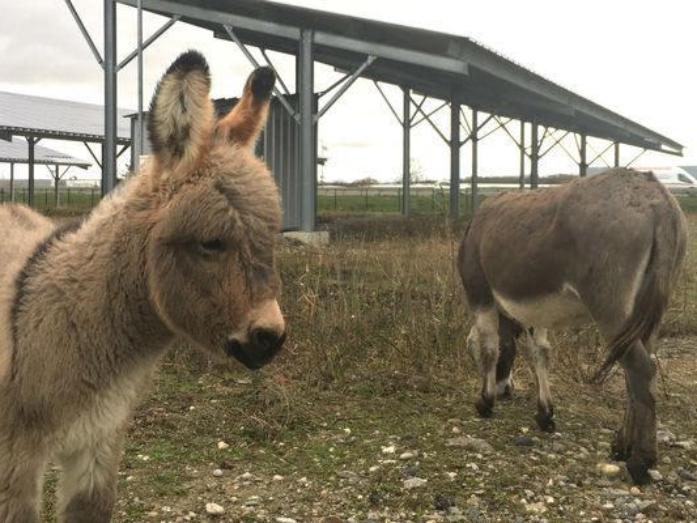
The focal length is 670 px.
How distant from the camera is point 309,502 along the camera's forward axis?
13.3 ft

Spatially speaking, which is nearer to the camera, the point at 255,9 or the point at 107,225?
the point at 107,225

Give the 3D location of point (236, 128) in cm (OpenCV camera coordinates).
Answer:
(-46, -54, 275)

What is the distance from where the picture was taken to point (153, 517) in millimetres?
3862

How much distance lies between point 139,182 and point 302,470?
8.23 feet

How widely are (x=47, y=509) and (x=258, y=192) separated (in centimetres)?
263

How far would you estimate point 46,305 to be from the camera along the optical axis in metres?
2.74

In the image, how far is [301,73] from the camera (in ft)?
47.1

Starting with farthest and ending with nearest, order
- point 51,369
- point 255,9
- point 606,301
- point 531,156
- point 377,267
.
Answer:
point 531,156 > point 255,9 > point 377,267 > point 606,301 > point 51,369

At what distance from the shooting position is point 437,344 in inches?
263

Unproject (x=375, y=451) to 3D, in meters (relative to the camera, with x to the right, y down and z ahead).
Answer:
(0.20, 1.35, 4.79)

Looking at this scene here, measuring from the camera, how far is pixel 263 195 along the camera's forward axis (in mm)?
2504

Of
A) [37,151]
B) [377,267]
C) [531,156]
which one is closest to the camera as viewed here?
[377,267]

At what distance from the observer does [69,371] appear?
2.61 metres

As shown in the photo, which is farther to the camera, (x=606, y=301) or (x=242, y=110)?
(x=606, y=301)

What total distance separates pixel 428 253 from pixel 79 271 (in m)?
7.17

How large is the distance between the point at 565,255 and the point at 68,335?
3235mm

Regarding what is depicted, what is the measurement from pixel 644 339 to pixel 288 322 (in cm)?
359

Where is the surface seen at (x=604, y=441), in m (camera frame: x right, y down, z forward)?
(1.94, 1.36, 5.06)

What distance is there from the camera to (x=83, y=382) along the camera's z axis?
8.64ft

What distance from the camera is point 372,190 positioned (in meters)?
74.6

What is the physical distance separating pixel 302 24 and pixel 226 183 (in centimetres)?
1279

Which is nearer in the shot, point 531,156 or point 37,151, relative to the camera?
point 531,156
